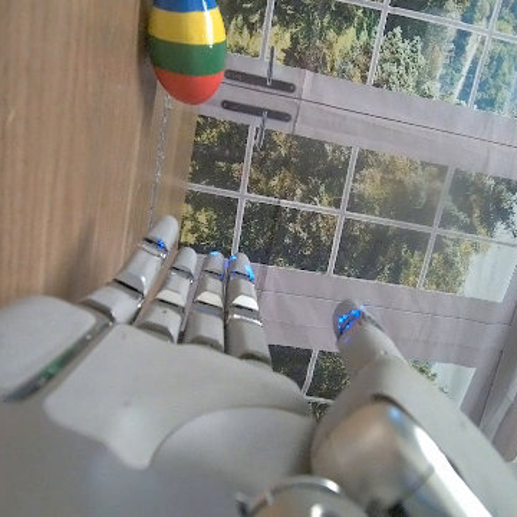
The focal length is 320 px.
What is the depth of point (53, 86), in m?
0.130
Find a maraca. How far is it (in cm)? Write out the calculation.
Location: (187, 52)
Endpoints: (150, 52), (226, 52)
Size in pixels = 226 − 150 = 76 px
Physical size ≈ 5.3 cm
Depth = focal length × physical size / size in pixels = 320 × 5.3 / 76 = 22.3 cm
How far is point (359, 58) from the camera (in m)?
0.568
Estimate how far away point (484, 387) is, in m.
0.743
